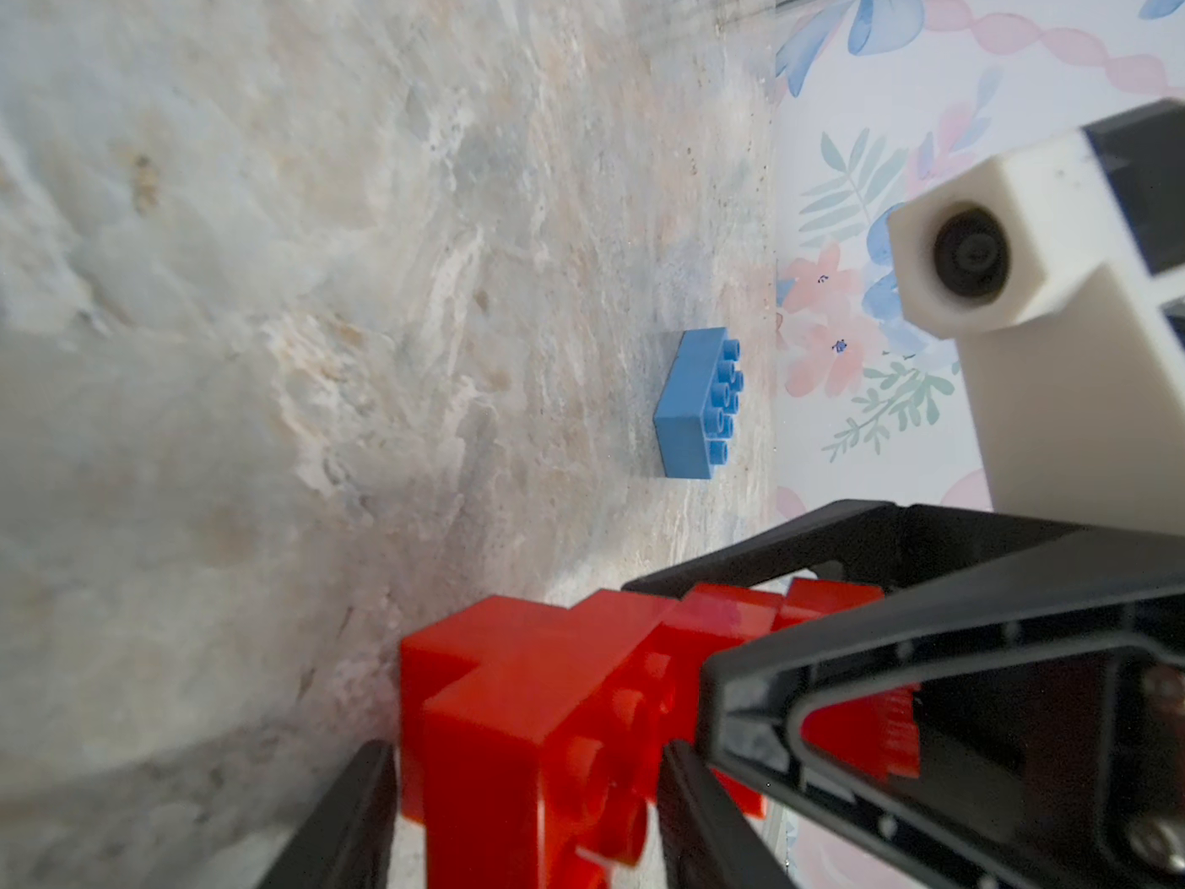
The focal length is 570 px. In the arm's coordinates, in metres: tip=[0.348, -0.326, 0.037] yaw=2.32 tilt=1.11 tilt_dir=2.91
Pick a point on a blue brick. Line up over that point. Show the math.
Blue brick: at (695, 411)
Spot straight below the gripper: (528, 760)
Offset right in the picture ≈ 0.138 m
Offset up in the picture ≈ 0.067 m
Picture right, in the arm's axes = (cos(yaw), sin(yaw)) = (cos(2.32), sin(2.32)) = (-0.681, 0.732)
Picture up, in the arm's axes = (-sin(yaw), cos(yaw)) = (-0.732, -0.681)
Move = offset right × picture right + offset up × picture up = 0.138 × (-0.681, 0.732) + 0.067 × (-0.732, -0.681) = (-0.143, 0.055) m
Goal = tip + move = (0.348, -0.326) + (-0.143, 0.055) = (0.205, -0.271) m
Length of the move = √((-0.143)² + 0.055²) = 0.153 m
Lined up already (within 0.02 m)? 0.153 ≥ 0.02, so no
